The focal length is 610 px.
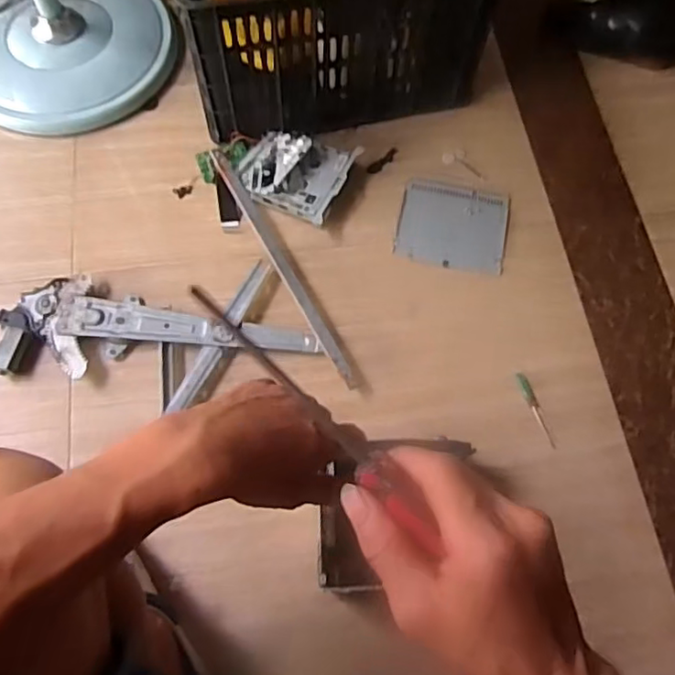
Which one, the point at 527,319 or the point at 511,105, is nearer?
the point at 527,319

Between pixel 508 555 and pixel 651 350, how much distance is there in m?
0.81

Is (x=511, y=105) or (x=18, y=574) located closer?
(x=18, y=574)

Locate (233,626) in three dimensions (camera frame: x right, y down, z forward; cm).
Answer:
(-13.5, 37.3, 77.7)

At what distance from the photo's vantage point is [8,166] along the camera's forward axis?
1.12 m

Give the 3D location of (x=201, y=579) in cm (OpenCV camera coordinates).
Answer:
(-17.8, 31.9, 79.6)

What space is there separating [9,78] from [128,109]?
22.7 cm

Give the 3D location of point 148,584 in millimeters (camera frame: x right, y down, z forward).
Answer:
(-243, 319, 780)

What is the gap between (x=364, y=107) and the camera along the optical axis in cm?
109.4

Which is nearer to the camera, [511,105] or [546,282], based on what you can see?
[546,282]

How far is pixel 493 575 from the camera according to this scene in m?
0.25

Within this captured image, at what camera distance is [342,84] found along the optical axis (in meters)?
1.04

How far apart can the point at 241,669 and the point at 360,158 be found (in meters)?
0.81

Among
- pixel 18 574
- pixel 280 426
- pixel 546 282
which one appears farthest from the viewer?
pixel 546 282

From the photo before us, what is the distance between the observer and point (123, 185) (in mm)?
1063

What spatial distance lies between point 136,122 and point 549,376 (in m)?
0.86

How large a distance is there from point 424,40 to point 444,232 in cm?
31.0

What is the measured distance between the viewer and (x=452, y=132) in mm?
1121

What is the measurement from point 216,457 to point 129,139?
94.0cm

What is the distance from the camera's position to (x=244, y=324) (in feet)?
3.08

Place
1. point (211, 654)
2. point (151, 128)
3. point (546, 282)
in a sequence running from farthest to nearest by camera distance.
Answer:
point (151, 128) → point (546, 282) → point (211, 654)

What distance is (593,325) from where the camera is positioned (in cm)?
96.4

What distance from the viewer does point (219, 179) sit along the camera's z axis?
103.9 centimetres
